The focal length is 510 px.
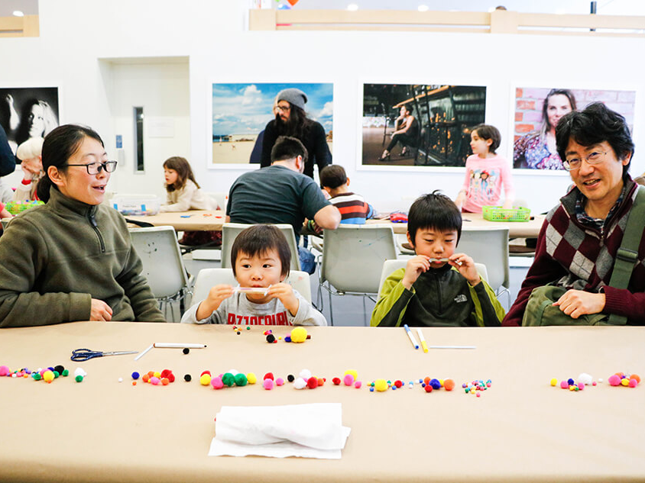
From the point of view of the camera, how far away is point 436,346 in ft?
4.35

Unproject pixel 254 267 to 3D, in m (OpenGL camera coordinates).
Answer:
(-0.23, -0.09, -1.73)

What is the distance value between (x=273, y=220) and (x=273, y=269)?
4.62 feet

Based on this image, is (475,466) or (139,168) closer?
(475,466)

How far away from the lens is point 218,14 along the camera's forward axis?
6.16 meters

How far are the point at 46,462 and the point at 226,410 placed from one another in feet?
0.94

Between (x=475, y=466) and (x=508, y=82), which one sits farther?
(x=508, y=82)

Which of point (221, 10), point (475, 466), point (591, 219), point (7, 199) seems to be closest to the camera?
point (475, 466)

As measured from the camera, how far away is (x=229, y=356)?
1.25 m

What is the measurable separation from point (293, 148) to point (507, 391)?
2.43 metres

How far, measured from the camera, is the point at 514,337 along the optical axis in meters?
1.38

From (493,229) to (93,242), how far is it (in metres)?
2.25

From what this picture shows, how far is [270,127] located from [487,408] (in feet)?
11.8

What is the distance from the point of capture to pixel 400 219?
3677 millimetres

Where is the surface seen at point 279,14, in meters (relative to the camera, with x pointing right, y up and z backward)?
(-0.53, 2.80, -6.30)

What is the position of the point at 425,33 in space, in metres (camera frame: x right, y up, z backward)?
(1.23, 2.50, -6.12)

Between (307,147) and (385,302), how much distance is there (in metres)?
2.78

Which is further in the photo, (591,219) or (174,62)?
(174,62)

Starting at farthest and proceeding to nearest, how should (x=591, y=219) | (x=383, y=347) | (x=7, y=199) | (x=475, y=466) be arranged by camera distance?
(x=7, y=199) > (x=591, y=219) > (x=383, y=347) > (x=475, y=466)

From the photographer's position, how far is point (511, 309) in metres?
1.86

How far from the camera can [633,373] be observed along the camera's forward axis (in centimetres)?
115

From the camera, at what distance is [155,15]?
244 inches

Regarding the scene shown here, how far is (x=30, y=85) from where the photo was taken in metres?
6.58
